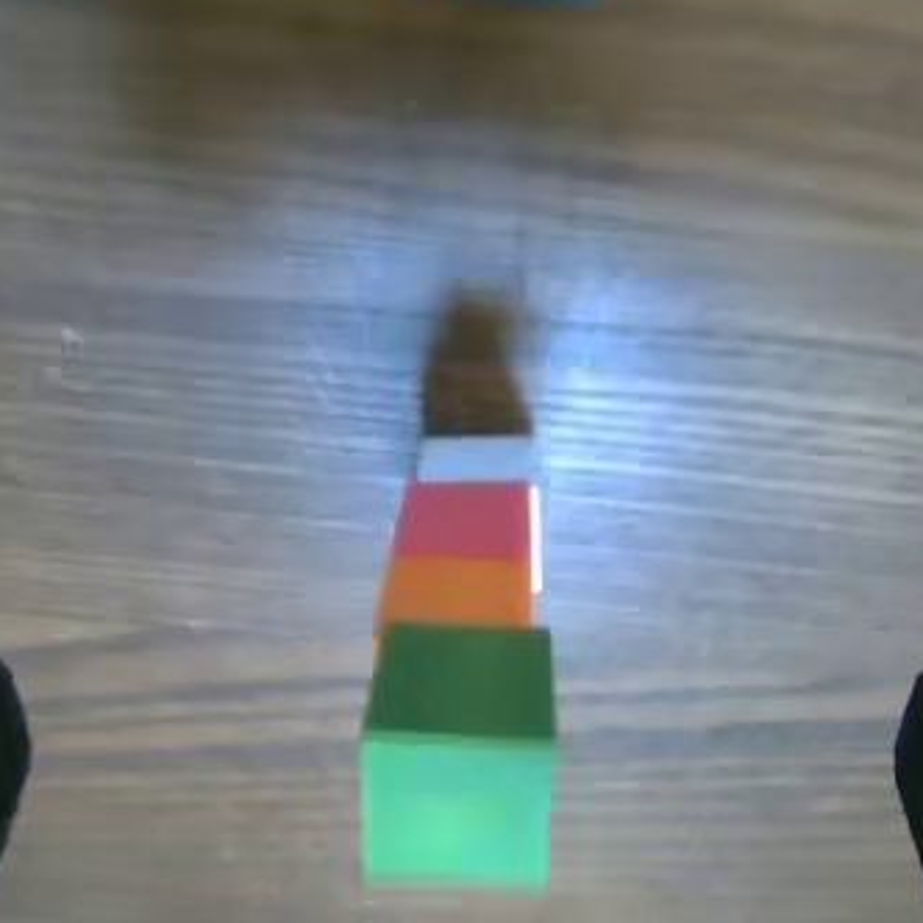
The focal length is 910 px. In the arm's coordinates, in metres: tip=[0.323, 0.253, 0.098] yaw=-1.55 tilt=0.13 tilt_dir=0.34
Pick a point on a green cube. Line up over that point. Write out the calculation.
Green cube: pixel (457, 727)
Going straight down, the gripper lands at: (487, 380)
Gap right in the image ≈ 0.000 m
Gap up in the image ≈ -0.019 m
Image right, in the arm's axes = (cos(yaw), sin(yaw)) = (cos(-1.55), sin(-1.55)) = (0.021, -1.000)
Image up, in the arm's axes = (-sin(yaw), cos(yaw)) = (1.000, 0.021)
Move = gap right · image right + gap up · image up = 0.000 · (0.021, -1.000) + (-0.019) · (1.000, 0.021) = (-0.019, 0.000) m
Goal = tip + move = (0.323, 0.253) + (-0.019, 0.000) = (0.304, 0.253) m
Length of the move = √((-0.019)² + 0.000²) = 0.019 m
Lined up before moving (within 0.02 m)? 0.019 < 0.02, so yes
